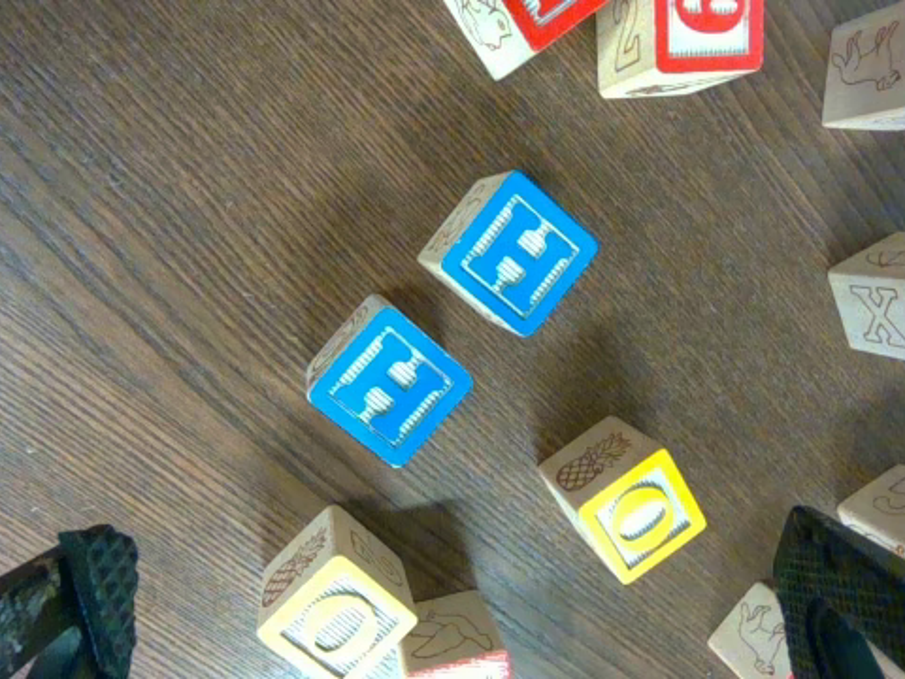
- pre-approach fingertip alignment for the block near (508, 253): 18 millimeters right / 26 millimeters up
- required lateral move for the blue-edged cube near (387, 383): left
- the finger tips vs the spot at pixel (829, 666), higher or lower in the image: higher
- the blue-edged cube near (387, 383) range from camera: 148 millimeters
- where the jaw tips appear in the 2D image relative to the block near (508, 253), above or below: below
